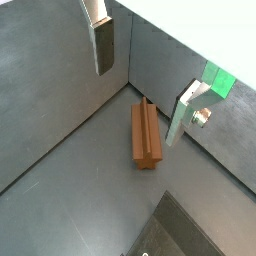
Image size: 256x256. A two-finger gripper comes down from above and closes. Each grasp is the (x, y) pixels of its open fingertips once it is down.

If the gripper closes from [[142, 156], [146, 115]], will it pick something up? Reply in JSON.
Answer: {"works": false, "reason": "too_narrow"}

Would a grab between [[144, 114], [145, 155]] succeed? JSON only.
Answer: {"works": false, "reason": "too_narrow"}

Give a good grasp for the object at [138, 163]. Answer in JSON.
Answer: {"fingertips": [[126, 134], [163, 134]]}

